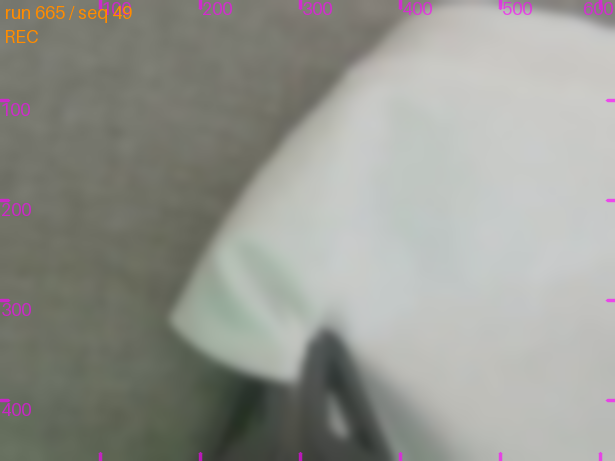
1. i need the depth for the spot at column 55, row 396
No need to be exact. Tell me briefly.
10cm, roughly.
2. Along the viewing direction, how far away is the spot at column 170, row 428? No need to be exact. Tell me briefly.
10cm.
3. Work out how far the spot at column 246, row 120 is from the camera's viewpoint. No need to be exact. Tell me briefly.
Somewhere near 12cm.
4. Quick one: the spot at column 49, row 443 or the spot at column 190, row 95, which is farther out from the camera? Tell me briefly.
Probably the spot at column 190, row 95.
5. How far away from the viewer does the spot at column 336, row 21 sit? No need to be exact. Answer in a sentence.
The depth is 13cm.
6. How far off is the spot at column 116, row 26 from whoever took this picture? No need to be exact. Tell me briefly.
12cm from the camera.
